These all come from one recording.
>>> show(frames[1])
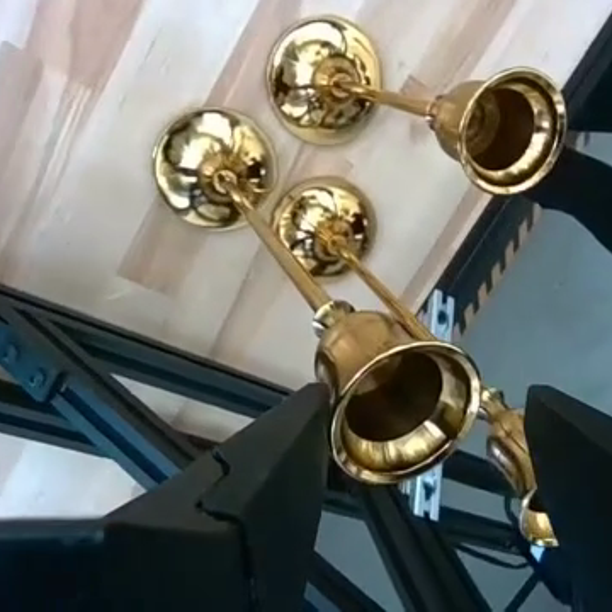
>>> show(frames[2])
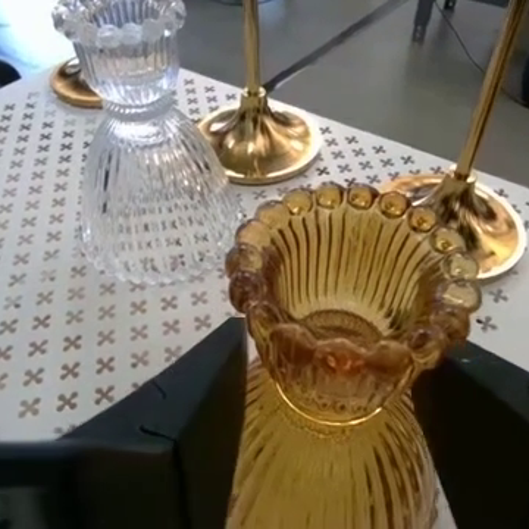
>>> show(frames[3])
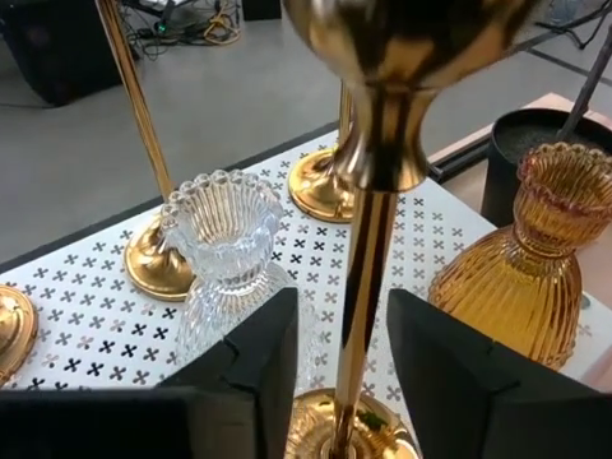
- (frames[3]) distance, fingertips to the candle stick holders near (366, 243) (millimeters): 39
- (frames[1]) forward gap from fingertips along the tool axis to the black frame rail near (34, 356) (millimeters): 136
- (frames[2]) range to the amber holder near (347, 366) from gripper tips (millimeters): 40
